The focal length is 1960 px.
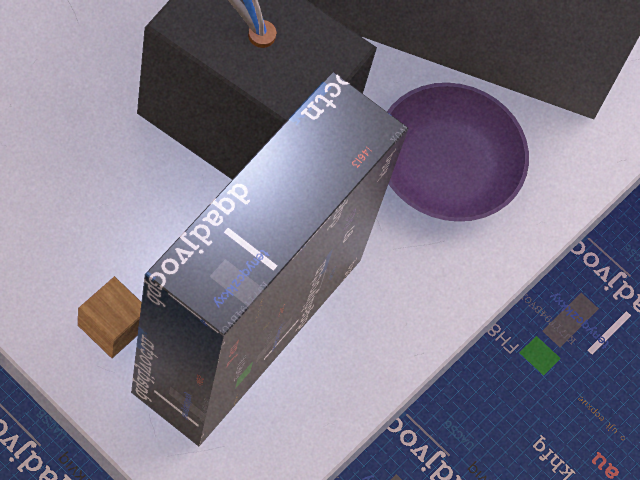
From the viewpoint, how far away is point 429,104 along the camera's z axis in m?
1.381

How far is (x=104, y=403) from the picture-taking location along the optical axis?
1.274 meters

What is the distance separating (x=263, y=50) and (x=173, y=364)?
0.216m

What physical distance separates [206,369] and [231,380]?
6.1 centimetres

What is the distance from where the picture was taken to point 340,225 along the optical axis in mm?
1178

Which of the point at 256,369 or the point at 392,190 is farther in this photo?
the point at 392,190

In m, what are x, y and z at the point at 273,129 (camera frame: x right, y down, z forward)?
(-0.030, -0.071, 1.253)

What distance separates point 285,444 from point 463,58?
1.024ft

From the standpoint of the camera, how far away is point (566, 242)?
1.364 metres

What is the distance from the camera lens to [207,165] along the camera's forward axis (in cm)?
135.3

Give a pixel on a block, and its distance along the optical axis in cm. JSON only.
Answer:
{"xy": [111, 317], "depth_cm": 126.4}

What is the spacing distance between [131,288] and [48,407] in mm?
96

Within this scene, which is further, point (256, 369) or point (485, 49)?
point (485, 49)

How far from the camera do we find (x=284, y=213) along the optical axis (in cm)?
112.5

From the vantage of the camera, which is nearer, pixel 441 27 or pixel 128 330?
pixel 128 330

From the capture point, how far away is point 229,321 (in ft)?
3.588

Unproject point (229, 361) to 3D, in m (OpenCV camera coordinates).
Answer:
(-0.053, 0.072, 1.158)

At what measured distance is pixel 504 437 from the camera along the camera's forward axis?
2273mm

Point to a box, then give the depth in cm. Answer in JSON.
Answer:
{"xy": [263, 257], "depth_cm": 111.2}
